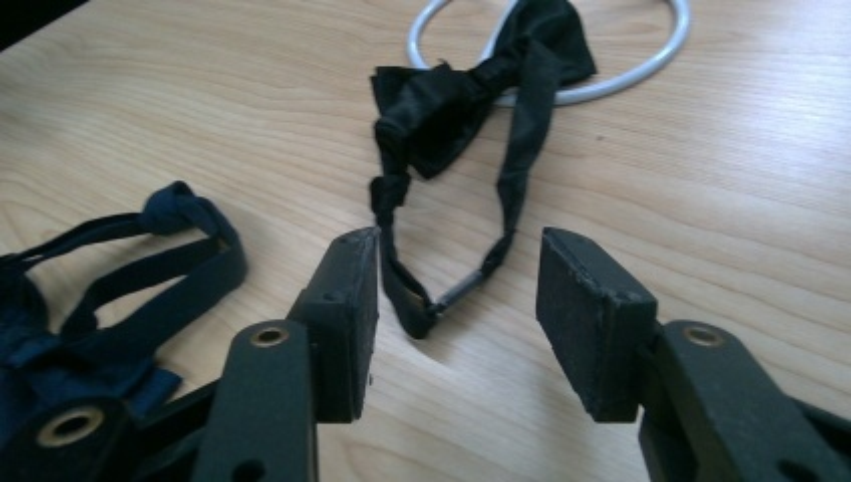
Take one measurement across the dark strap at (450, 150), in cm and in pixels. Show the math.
Real size ≈ 5.5 cm
Edge pixels: (379, 116), (526, 187)
Size in the image = sqrt((526 - 379)^2 + (187 - 116)^2) = 163 px
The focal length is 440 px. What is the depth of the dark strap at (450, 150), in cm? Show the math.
Distance from the camera = focal length * real size / size in the image = 440 * 5.5 / 163 = 14.8 cm
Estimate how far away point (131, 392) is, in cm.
13.5
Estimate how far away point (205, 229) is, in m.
0.17
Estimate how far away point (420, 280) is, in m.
0.15
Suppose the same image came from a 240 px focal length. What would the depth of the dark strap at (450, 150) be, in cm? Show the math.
Distance from the camera = focal length * real size / size in the image = 240 * 5.5 / 163 = 8.1 cm
